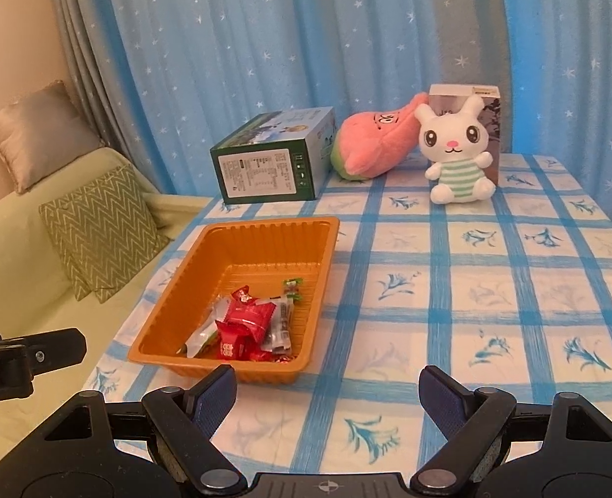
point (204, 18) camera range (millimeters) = 981
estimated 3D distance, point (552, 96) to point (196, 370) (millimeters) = 910
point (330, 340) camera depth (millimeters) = 428
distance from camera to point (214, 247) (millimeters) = 568
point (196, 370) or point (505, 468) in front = point (505, 468)
